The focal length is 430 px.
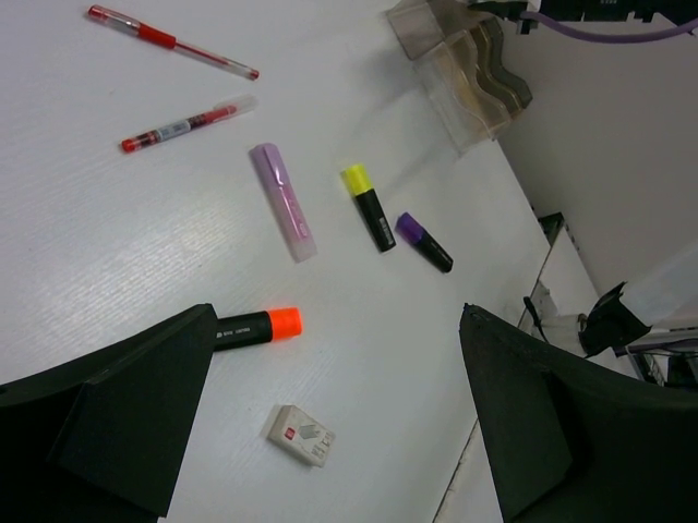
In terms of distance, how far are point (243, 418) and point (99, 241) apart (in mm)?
175

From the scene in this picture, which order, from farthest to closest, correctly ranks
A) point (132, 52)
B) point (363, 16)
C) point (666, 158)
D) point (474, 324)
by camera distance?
point (666, 158) > point (363, 16) > point (132, 52) > point (474, 324)

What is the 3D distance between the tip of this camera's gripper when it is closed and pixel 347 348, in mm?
295

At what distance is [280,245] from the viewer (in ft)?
1.34

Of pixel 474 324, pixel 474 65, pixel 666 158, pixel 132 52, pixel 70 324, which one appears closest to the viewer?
pixel 474 324

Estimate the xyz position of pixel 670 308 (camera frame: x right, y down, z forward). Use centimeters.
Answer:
(40.9, 6.1, 54.6)

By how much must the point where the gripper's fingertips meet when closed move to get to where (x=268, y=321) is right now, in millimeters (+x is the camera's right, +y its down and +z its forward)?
(-65, 33, 215)

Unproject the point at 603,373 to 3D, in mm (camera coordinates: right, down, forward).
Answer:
(50, 22, 85)

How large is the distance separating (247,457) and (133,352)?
0.917 feet

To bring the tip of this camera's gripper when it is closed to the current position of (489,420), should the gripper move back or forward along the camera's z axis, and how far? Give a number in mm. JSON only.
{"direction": "back", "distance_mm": 31}

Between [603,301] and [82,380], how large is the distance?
0.68m

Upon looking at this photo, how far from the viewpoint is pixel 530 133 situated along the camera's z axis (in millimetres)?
830

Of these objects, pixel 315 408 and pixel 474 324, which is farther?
pixel 315 408

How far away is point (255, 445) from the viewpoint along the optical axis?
34.8 cm

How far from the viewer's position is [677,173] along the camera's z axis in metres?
0.74

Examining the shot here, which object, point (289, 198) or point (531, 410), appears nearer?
point (531, 410)

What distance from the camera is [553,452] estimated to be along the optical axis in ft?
0.27

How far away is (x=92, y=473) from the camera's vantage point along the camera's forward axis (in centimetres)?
8.1

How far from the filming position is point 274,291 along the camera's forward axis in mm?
392

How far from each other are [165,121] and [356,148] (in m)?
0.23

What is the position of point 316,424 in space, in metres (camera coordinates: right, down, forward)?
(-0.032, 0.144, 0.376)

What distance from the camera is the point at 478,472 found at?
52.7 cm

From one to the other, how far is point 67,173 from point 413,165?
0.41m

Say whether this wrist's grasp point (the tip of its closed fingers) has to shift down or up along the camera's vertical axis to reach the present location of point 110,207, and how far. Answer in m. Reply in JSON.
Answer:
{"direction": "up", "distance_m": 0.059}

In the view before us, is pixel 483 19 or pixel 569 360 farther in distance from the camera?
pixel 483 19

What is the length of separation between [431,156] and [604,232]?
1.559 ft

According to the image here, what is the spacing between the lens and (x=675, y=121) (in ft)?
2.30
